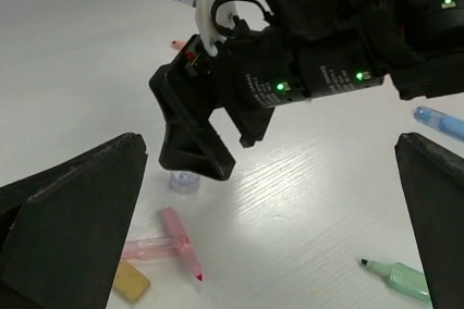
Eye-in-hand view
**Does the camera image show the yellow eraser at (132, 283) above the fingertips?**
No.

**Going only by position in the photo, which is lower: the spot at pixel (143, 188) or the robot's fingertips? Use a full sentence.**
The spot at pixel (143, 188) is lower in the photo.

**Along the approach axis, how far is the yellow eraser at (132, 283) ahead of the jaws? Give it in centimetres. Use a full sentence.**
Measured along the approach axis, the fingertips are short of the yellow eraser at (132, 283) by 2.5 centimetres.

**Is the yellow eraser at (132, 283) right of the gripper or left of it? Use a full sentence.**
Compared with the jaws, the yellow eraser at (132, 283) is off to the left.

